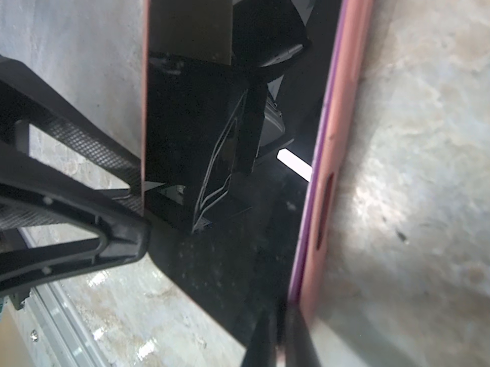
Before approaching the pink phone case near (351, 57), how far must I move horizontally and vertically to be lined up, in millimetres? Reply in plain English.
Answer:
Pointing the fingers straight at the pink phone case near (351, 57) calls for a shift of 18 mm right and 68 mm up.
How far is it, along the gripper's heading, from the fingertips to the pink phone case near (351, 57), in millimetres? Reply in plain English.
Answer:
For the fingertips to be even with the pink phone case near (351, 57), the arm must advance 16 mm.
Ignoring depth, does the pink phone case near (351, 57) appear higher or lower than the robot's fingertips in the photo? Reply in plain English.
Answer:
The pink phone case near (351, 57) is higher in the photo.
